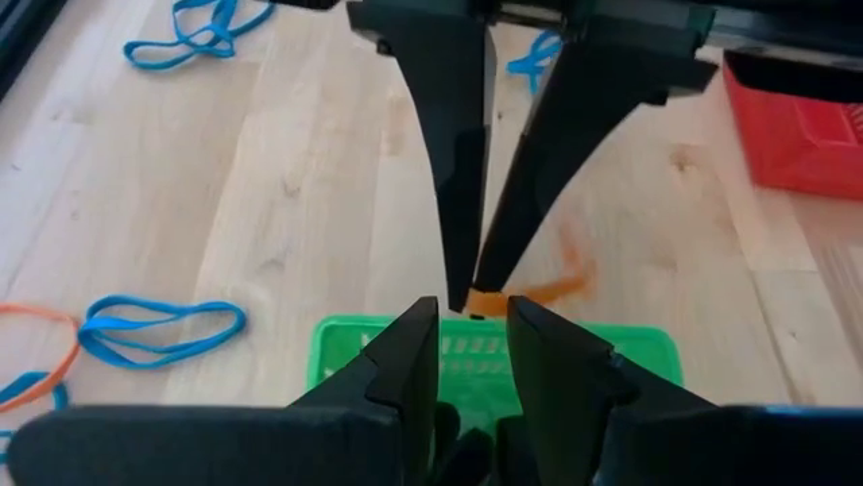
From the middle of the image, which direction, left or right, should a sideways sweep go so that it meets the short orange stretch at pixel (43,386) on its way to the border?
left

Judging by the camera image, is 'the gripper is not to the right of the short orange stretch at pixel (43,386)' false or true?
false

To move the red basket at pixel (801,132) toward the middle of the image, do I slide it right or left?
left

